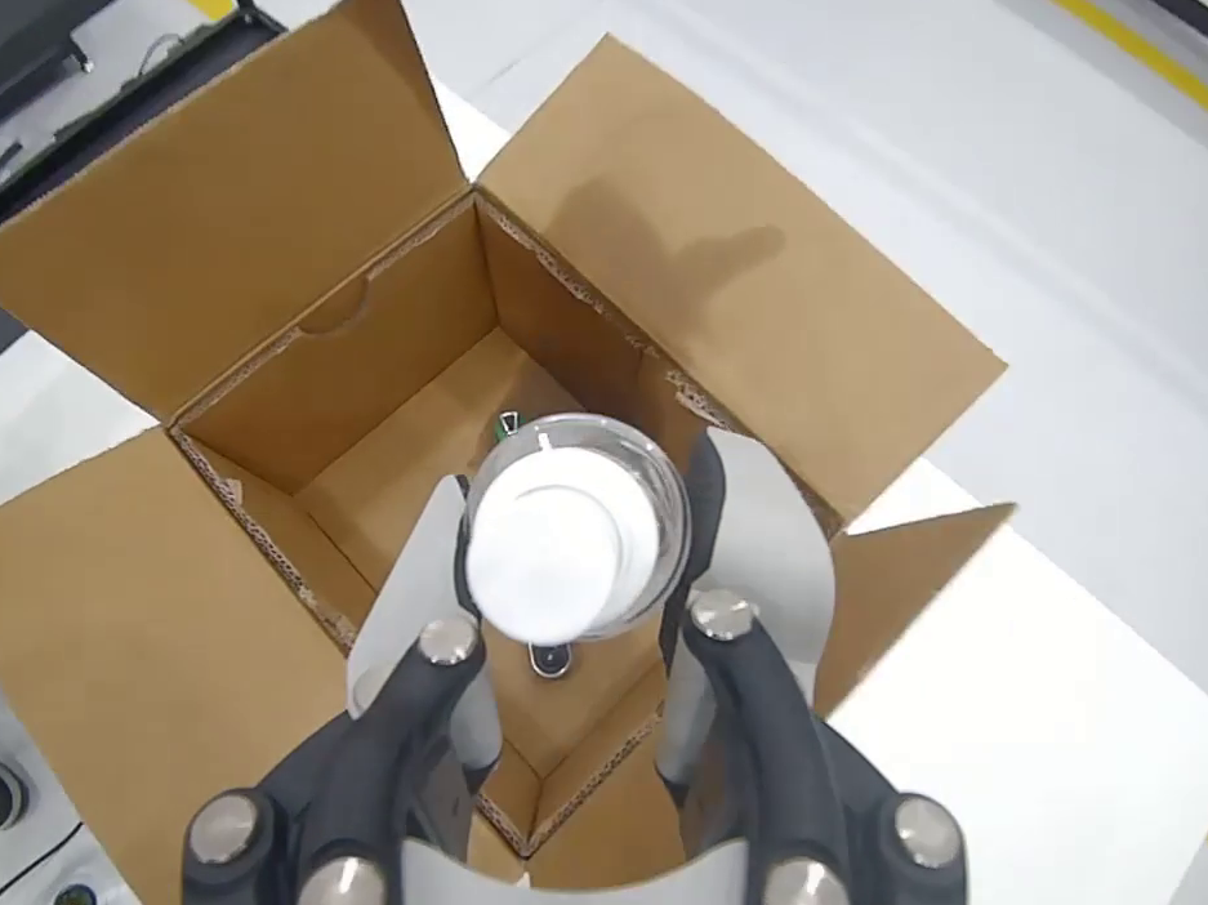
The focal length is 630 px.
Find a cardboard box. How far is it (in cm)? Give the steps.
Location: (286, 267)
Edge pixels: (18, 711), (821, 205)
Size in the image = √((821 − 18)² + (711 − 205)²) = 949 px
Actual size ≈ 45.8 cm
Distance = focal length × actual size ÷ size in the image = 630 × 45.8 ÷ 949 = 30.4 cm
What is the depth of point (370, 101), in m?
0.31
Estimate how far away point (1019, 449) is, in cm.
116.8
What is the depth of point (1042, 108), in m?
1.41
